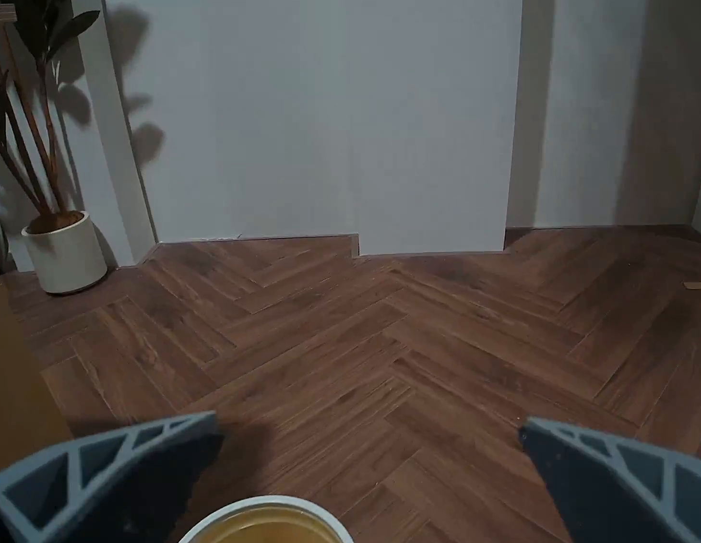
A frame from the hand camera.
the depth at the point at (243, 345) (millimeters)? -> The depth is 1157 mm.
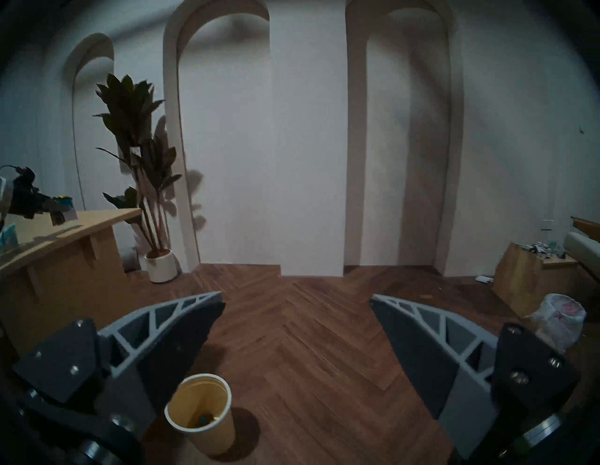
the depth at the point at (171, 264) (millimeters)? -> The depth is 1763 mm.
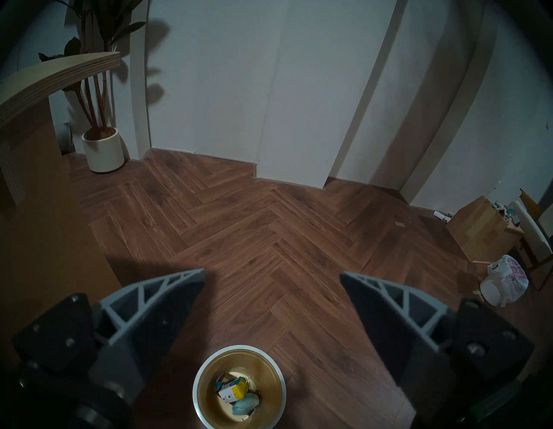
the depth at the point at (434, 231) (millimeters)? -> The depth is 1460 mm.
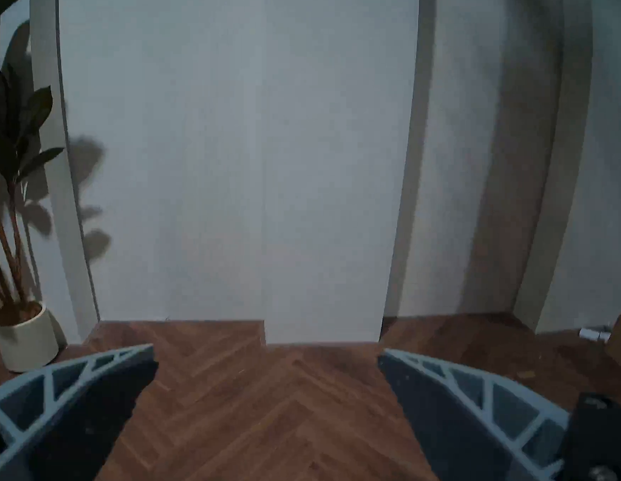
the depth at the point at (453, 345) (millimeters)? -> The depth is 1492 mm.
